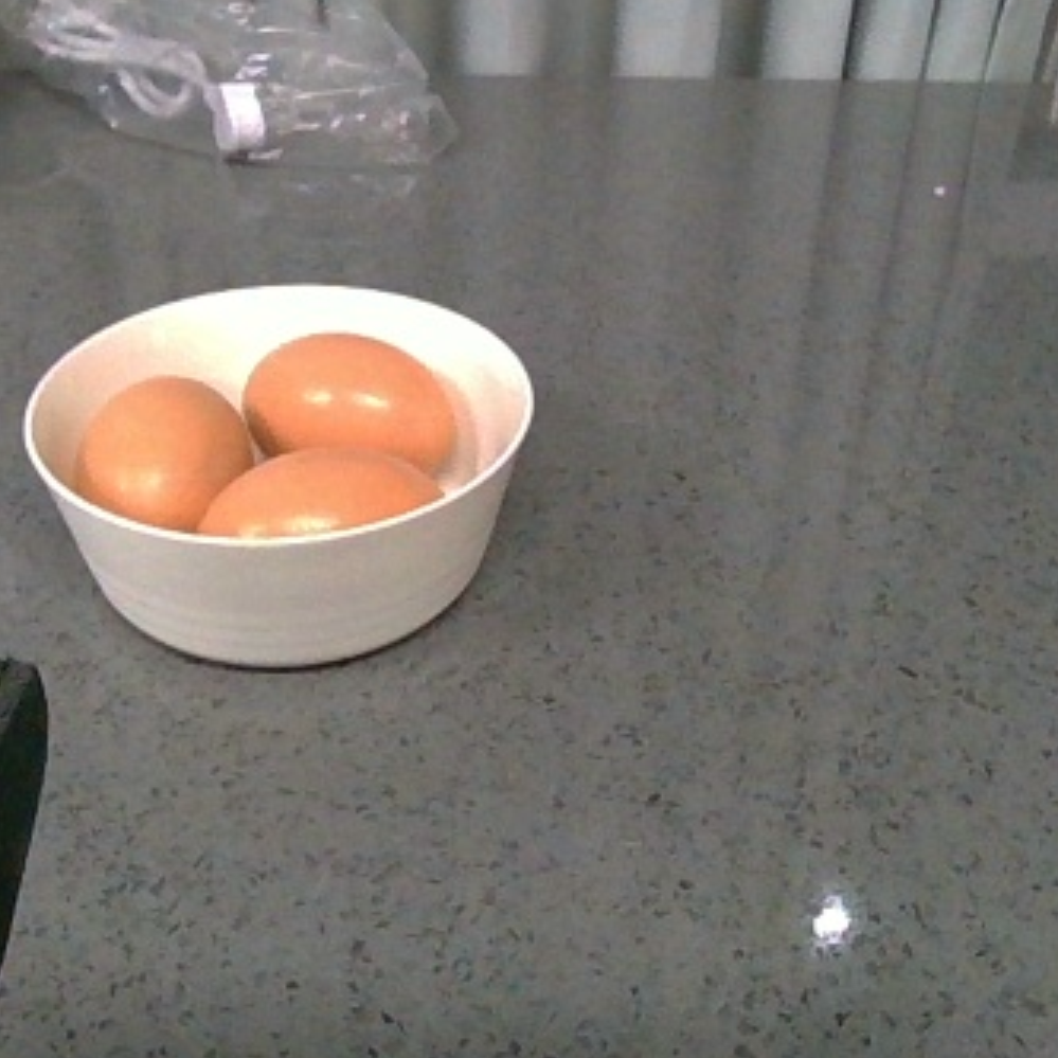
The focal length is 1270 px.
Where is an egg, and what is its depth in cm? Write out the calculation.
Location: (309, 490)
Opposite edges: (208, 508), (421, 473)
Size in pixels = sqrt((421 - 208)**2 + (508 - 473)**2) = 216 px
Actual size ~ 4.8 cm
Distance = focal length * actual size / size in pixels = 1270 * 4.8 / 216 = 28.2 cm
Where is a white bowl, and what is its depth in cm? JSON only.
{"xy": [293, 602], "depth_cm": 26.3}
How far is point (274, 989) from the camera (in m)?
0.22
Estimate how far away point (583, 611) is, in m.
0.30
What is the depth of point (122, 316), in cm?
44.5
